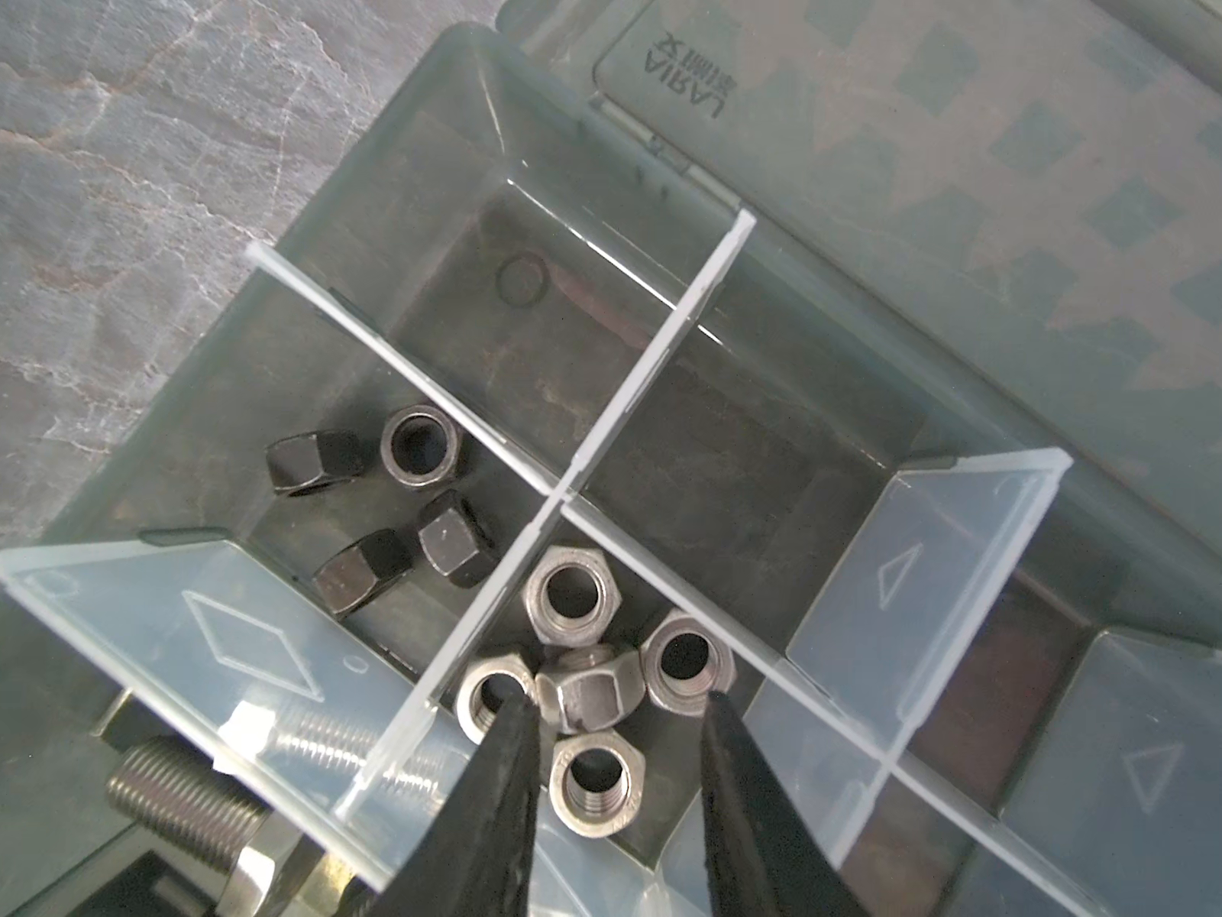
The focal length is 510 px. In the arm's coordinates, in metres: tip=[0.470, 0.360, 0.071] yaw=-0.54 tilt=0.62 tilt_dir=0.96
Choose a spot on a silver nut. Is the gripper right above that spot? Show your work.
Silver nut: pixel (599, 766)
Going straight down, the gripper lands at: (608, 681)
Offset right in the image ~ -0.003 m
Offset up in the image ~ -0.025 m
Image right, in the arm's axes = (cos(yaw), sin(yaw)) = (cos(-0.54), sin(-0.54)) = (0.858, -0.514)
Image up, in the arm's axes = (-sin(yaw), cos(yaw)) = (0.514, 0.858)
Move = offset right * image right + offset up * image up = -0.003 * (0.858, -0.514) + (-0.025) * (0.514, 0.858) = (-0.015, -0.020) m
Target = tip + move = (0.470, 0.360) + (-0.015, -0.020) = (0.455, 0.340) m
Length of the move = sqrt((-0.015)**2 + (-0.020)**2) = 0.025 m
Lined up (within 0.02 m)? 0.025 >= 0.02, so no
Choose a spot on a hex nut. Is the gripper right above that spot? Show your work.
Hex nut: pixel (457, 545)
Going straight down, the gripper lands at: (608, 681)
Offset right in the image ~ -0.037 m
Offset up in the image ~ 0.030 m
Image right, in the arm's axes = (cos(yaw), sin(yaw)) = (cos(-0.54), sin(-0.54)) = (0.858, -0.514)
Image up, in the arm's axes = (-sin(yaw), cos(yaw)) = (0.514, 0.858)
Move = offset right * image right + offset up * image up = -0.037 * (0.858, -0.514) + 0.030 * (0.514, 0.858) = (-0.016, 0.045) m
Target = tip + move = (0.470, 0.360) + (-0.016, 0.045) = (0.454, 0.405) m
Length of the move = sqrt((-0.016)**2 + 0.045**2) = 0.048 m
Lined up (within 0.02 m)? 0.048 >= 0.02, so no
